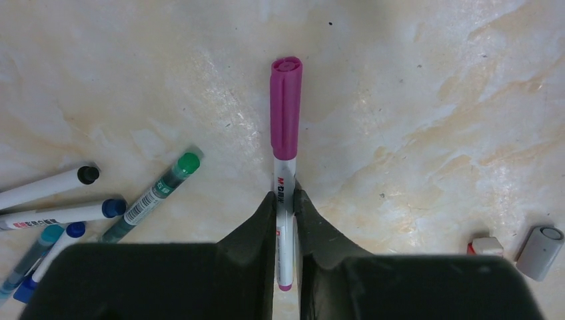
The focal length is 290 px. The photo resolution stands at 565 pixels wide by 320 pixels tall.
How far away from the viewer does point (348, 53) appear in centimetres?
11.1

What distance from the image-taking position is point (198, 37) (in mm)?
111

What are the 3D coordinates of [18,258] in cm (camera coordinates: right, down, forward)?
(-19.0, 7.0, 20.2)

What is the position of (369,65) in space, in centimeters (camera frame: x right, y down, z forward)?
(3.2, -3.7, 11.2)

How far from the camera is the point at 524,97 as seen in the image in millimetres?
114

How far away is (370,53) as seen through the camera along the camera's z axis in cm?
11.0

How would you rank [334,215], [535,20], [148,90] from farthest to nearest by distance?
[334,215]
[148,90]
[535,20]

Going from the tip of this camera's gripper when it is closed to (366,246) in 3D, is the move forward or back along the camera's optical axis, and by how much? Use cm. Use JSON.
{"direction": "forward", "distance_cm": 1.9}

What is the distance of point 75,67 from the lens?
0.399 feet

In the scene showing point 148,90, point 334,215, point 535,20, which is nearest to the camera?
point 535,20

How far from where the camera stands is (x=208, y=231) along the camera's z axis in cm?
17.2

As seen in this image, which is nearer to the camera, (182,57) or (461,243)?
(182,57)

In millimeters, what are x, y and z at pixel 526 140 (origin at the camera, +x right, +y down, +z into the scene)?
(104, -9, 124)

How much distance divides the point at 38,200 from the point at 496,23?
241 millimetres

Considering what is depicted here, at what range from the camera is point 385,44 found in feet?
0.353

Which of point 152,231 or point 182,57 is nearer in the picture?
point 182,57

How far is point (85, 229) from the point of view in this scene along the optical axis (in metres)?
0.177

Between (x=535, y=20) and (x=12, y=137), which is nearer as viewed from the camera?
(x=535, y=20)

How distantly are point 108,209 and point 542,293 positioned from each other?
0.265 m

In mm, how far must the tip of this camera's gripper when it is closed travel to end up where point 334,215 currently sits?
29

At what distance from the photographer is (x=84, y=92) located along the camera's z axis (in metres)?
0.128

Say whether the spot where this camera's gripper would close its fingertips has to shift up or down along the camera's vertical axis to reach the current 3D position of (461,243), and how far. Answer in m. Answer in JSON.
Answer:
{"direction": "down", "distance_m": 0.028}

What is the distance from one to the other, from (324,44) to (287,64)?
0.052 ft

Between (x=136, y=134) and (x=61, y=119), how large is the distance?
0.037m

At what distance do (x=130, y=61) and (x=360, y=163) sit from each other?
0.110m

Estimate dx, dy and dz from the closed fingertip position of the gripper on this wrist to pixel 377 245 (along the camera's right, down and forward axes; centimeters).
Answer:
(5.2, 3.0, 1.8)

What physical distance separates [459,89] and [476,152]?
0.033 metres
